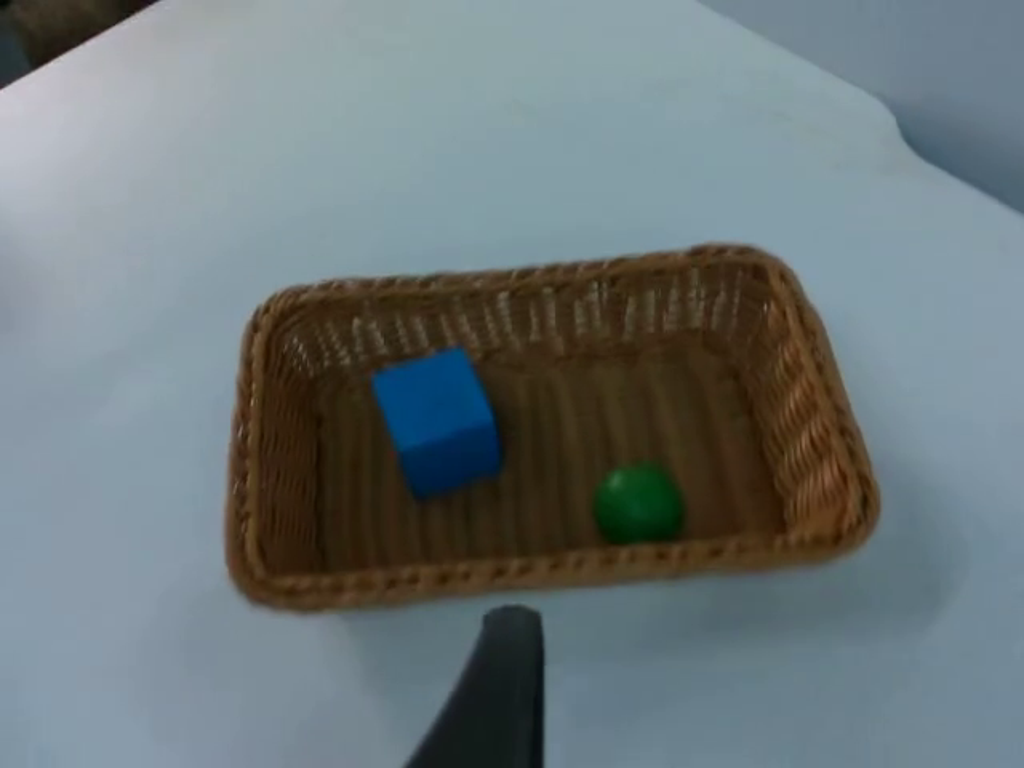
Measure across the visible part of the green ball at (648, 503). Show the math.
Actual span ≈ 4.3 cm
Endpoints: (594, 503), (684, 503)
Apparent span = 684 − 594 = 90 px
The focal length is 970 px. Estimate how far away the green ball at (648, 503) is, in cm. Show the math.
Distance from the camera = focal length × actual span / apparent span = 970 × 4.3 / 90 = 46.3 cm
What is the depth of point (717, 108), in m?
0.682
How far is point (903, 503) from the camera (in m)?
0.509
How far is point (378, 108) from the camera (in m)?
0.703
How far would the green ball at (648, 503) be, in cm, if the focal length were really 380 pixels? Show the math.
Distance from the camera = focal length × actual span / apparent span = 380 × 4.3 / 90 = 18.2 cm
